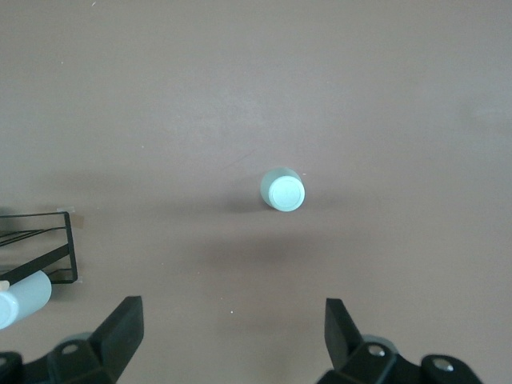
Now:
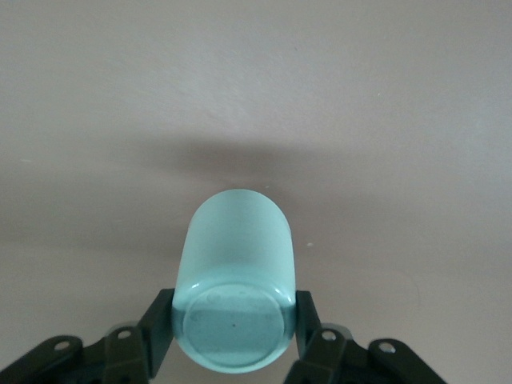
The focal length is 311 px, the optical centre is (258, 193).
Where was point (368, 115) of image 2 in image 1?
[323, 94]
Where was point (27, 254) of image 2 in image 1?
[148, 199]
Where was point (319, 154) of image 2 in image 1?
[300, 119]
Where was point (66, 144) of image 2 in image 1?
[165, 134]
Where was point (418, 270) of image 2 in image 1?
[373, 180]
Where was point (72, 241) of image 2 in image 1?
[172, 188]
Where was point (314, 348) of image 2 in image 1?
on the gripper
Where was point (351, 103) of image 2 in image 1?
[312, 89]
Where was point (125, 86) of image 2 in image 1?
[192, 99]
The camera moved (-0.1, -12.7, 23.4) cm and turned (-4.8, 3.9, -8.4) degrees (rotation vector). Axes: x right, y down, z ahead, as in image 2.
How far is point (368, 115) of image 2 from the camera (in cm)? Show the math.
Same point in image 1: (323, 94)
Lens distortion: small
Corrected for the turn = (323, 94) rotated by (4.8, -3.9, 8.4) degrees = (319, 75)
Parallax in x = 319 - 368 = -49 px
Pixels from centre = 319 - 258 = 61 px
Depth = (focal length · move right - pixels from centre · move ahead) / parallax = (311 · (-0.1) - 61 · 23.4) / (-49) = (-31.1 - 1427.4) / (-49) = -1458.5 / (-49) = 29.8 cm
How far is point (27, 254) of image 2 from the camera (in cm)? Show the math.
Same point in image 1: (148, 199)
Lens distortion: small
Corrected for the turn = (148, 199) rotated by (4.8, -3.9, 8.4) degrees = (125, 155)
Parallax in y = 155 - 254 = -99 px
Pixels from centre = 155 - 193 = -38 px
Depth = (focal length · move down - pixels from centre · move ahead) / parallax = (311 · (-12.7) - (-38) · 23.4) / (-99) = (-3949.7 - (-889.2)) / (-99) = -3060.5 / (-99) = 30.9 cm
